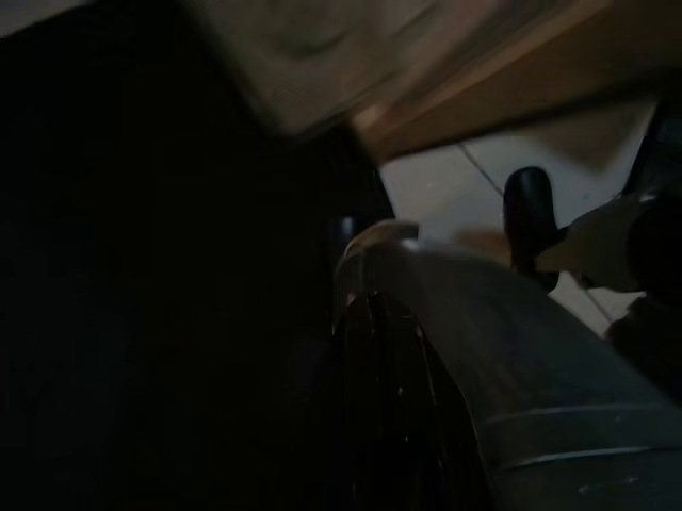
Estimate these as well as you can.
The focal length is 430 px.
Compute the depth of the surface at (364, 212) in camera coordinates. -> 62.3 centimeters
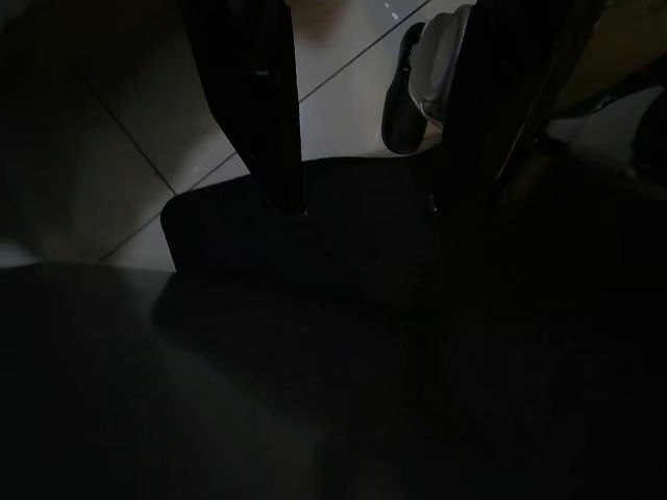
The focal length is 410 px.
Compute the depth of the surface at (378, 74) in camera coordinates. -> 60.2 centimeters
